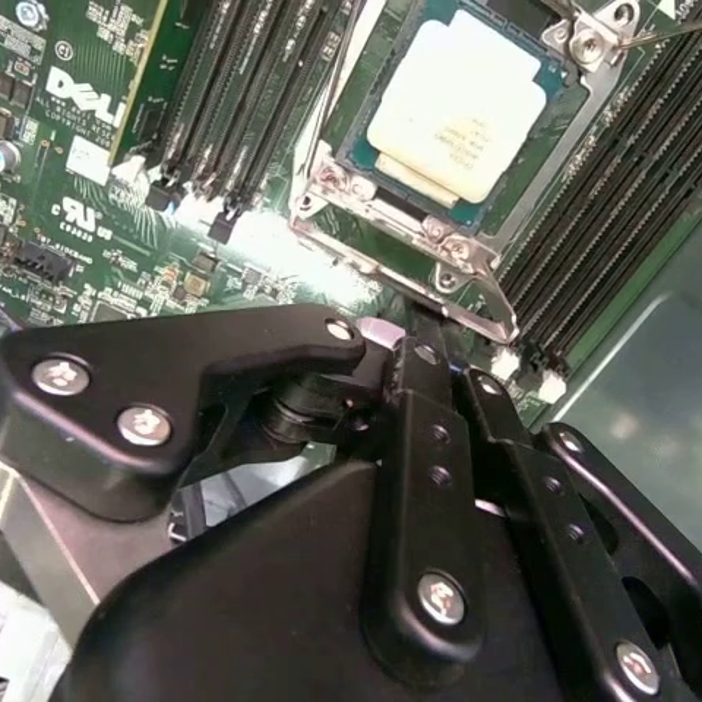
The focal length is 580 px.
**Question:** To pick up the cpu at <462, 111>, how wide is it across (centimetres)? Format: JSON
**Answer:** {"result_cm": 4.3}

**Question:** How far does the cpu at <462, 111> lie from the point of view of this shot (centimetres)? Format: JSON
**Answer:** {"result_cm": 17.2}

